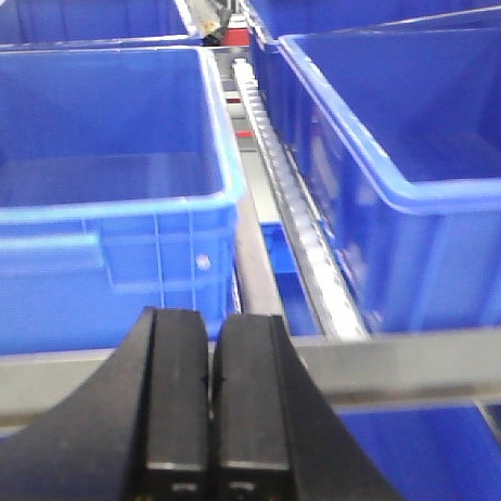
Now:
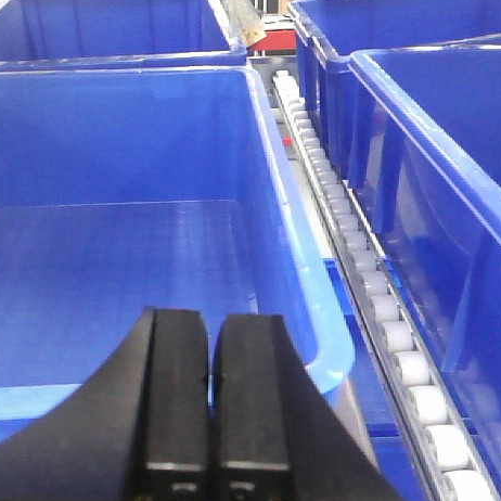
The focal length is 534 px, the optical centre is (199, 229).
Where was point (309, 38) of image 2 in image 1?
[253, 27]
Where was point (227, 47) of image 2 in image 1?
[186, 32]
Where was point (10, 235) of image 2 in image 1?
[19, 179]
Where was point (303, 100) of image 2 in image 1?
[256, 81]
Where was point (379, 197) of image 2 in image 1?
[300, 145]
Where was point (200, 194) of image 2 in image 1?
[167, 149]
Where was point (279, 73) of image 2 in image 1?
[237, 60]
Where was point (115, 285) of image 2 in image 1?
hidden
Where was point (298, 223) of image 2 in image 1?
[223, 139]
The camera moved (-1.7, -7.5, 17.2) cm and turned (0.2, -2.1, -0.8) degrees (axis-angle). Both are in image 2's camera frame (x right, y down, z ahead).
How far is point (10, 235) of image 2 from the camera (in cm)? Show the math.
Match in image 1: (19, 179)
Lens distortion: small
Corrected for the turn = (19, 179) rotated by (-0.2, 2.1, 0.8) degrees = (41, 179)
Disparity in y = 179 − 235 = -56 px
Pixels from centre = 179 − 229 = -50 px
Depth = (focal length × move down − pixels from centre × move ahead) / disparity = (534 × (-7.5) − (-50) × 17.2) / (-56) = (-4005 − (-860)) / (-56) = -3145 / (-56) = 56.2 cm
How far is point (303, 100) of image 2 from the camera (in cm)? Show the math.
Match in image 1: (256, 81)
Lens distortion: small
Corrected for the turn = (256, 81) rotated by (-0.2, 2.1, 0.8) degrees = (278, 83)
Disparity in x = 278 − 303 = -25 px
Pixels from centre = 278 − 199 = 79 px
Depth = (focal length × move right − pixels from centre × move ahead) / disparity = (534 × (-1.7) − 79 × 17.2) / (-25) = (-907.8 − 1358.8) / (-25) = -2266.6 / (-25) = 90.7 cm
